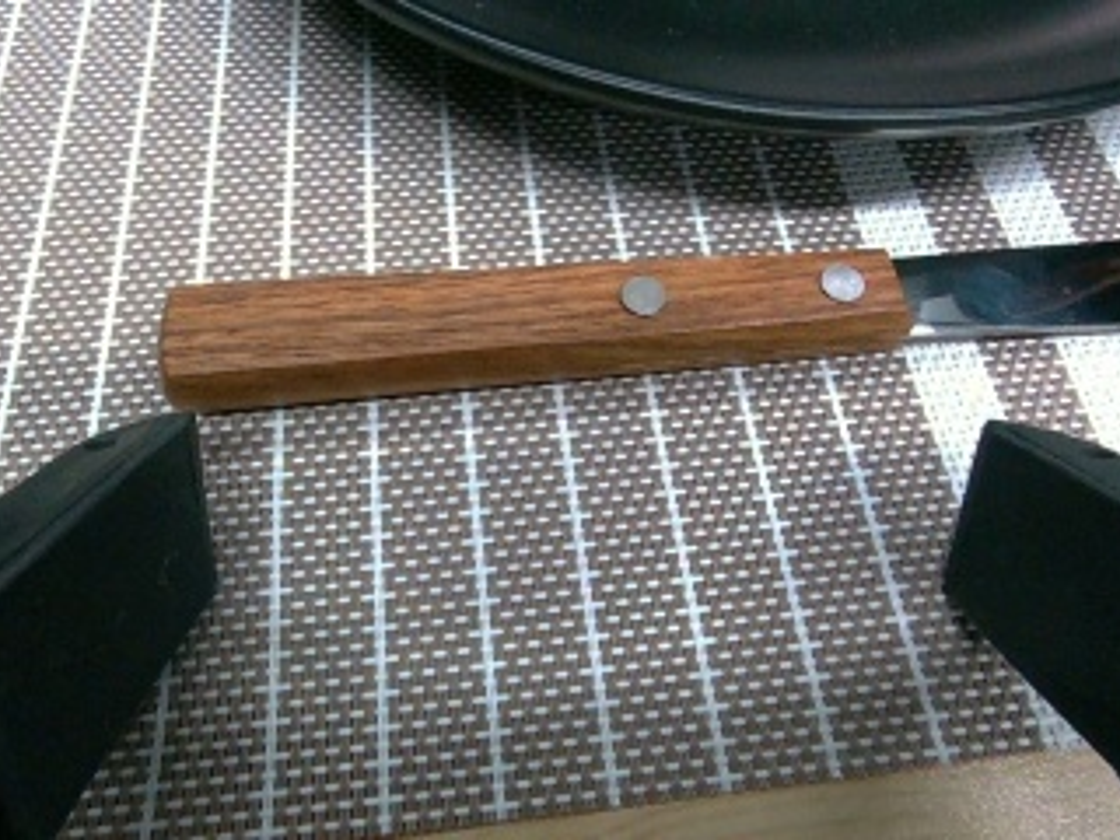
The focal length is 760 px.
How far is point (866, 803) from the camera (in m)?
0.084
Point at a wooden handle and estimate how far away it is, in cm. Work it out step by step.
Pixel: (278, 341)
Edges: (164, 351), (901, 298)
Apparent size = sqrt((901 - 164)^2 + (351 - 298)^2) = 739 px
Physical size ≈ 9.6 cm
Distance = focal length * physical size / apparent size = 760 * 9.6 / 739 = 9.9 cm
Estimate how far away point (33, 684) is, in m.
0.057
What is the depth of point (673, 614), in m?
0.092
